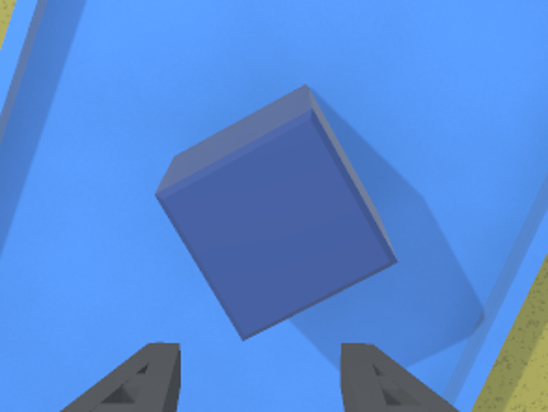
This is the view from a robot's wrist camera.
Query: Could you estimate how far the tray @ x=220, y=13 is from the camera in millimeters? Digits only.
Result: 201
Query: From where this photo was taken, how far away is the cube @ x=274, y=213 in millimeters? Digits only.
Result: 176
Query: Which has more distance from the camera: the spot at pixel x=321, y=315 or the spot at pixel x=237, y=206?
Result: spot at pixel x=321, y=315
